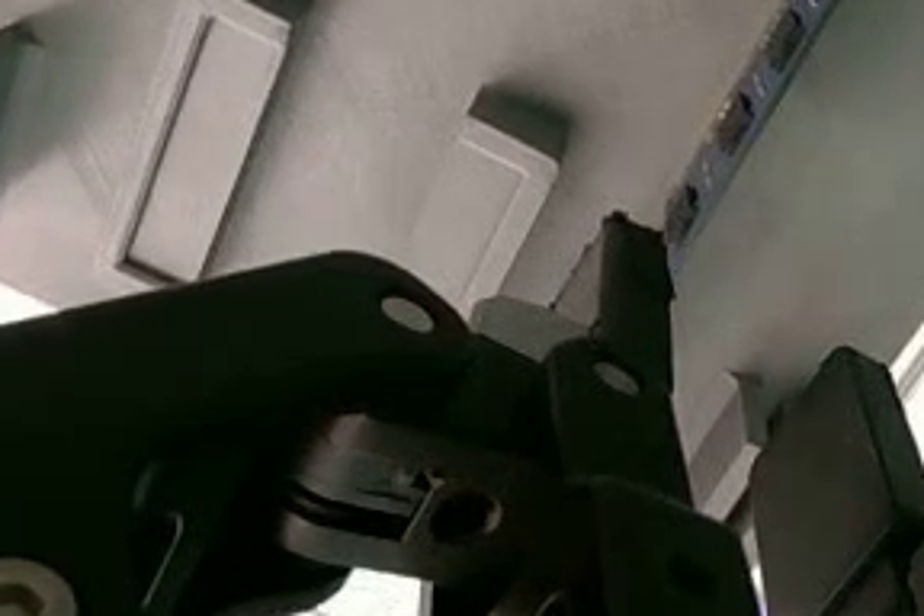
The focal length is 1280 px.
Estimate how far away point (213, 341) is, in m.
0.098
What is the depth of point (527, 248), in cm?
22.7
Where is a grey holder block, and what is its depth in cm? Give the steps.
Pixel: (235, 17)
Endpoints: (149, 106), (252, 144)
Size in pixels = √((252 − 149)² + (144 − 106)²) = 110 px
Physical size ≈ 1.7 cm
Distance = focal length × physical size ÷ size in pixels = 1280 × 1.7 ÷ 110 = 19.8 cm
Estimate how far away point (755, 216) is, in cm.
22.4
